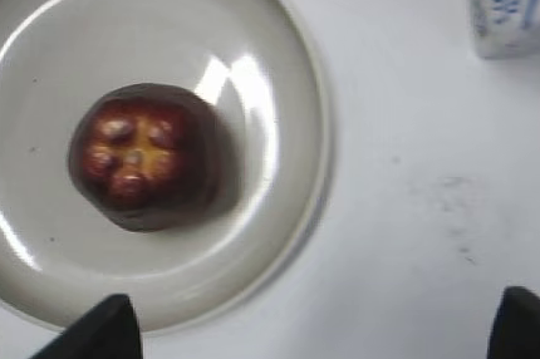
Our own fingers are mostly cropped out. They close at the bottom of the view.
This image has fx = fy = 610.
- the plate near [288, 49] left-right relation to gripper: left
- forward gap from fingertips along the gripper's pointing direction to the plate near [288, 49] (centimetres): 19.1
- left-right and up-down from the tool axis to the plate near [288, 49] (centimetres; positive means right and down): -1.1, -2.5
